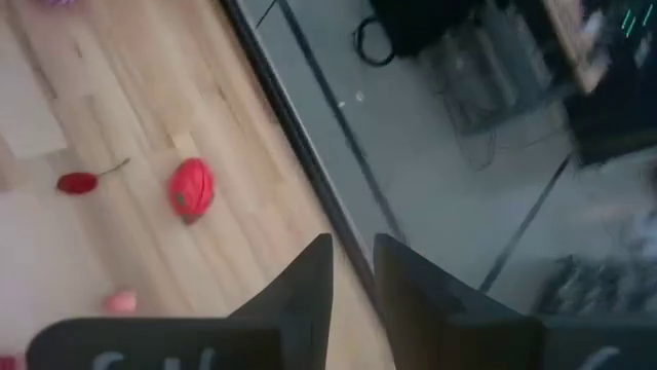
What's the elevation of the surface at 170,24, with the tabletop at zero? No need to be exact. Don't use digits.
zero centimetres
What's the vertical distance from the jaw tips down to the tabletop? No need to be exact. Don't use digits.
thirty-two centimetres
